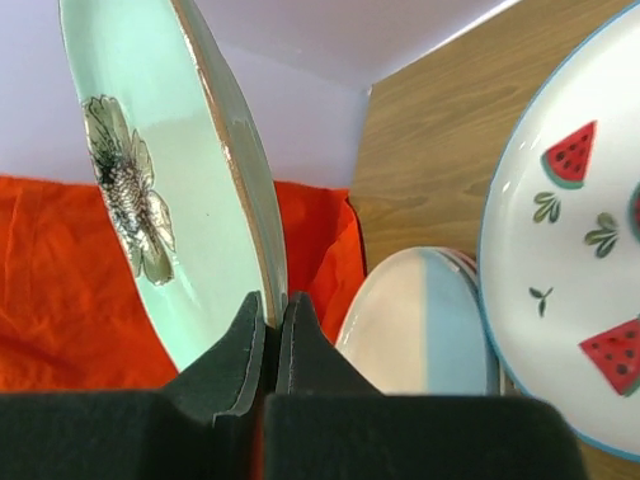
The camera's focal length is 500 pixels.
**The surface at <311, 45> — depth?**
about 55.8cm

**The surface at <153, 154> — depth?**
about 21.1cm

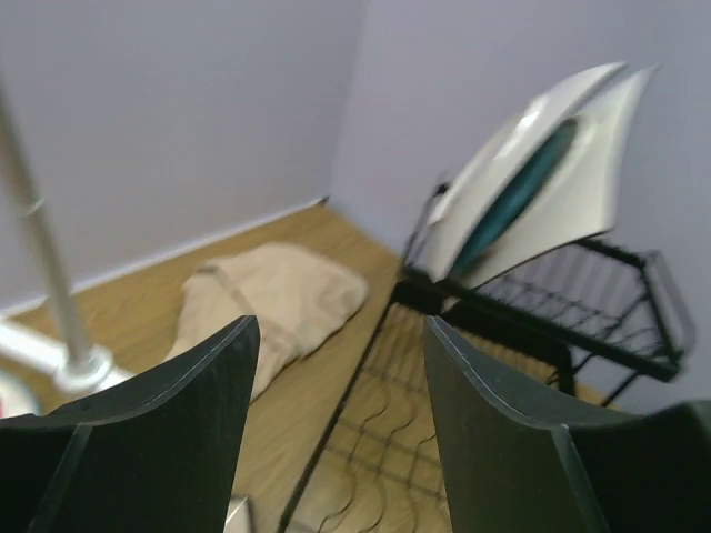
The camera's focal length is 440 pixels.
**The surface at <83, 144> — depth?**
about 52.9cm

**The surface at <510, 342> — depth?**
about 66.2cm

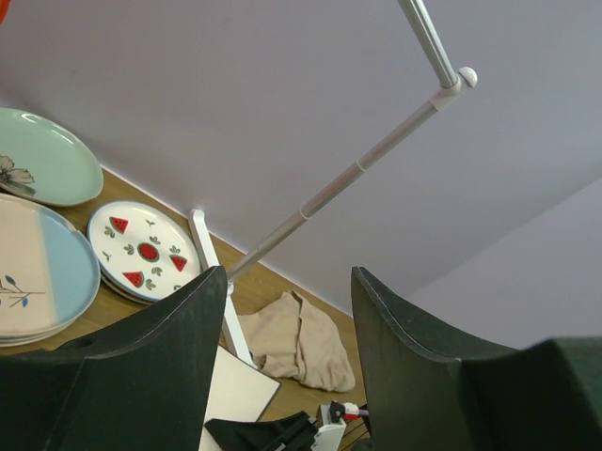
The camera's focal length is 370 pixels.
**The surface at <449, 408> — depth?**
about 5.5cm

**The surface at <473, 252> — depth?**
about 101.9cm

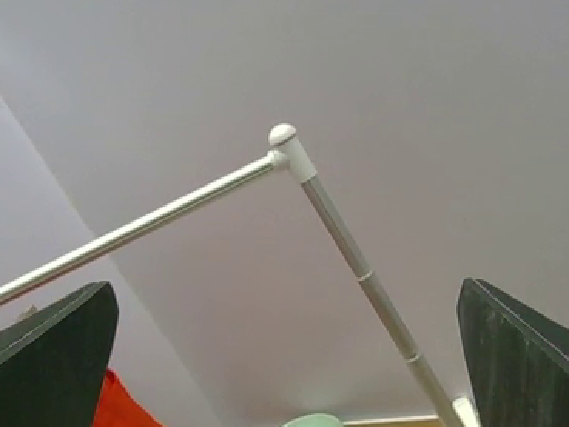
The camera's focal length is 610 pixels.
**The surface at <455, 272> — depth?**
about 85.9cm

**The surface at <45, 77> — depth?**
about 101.2cm

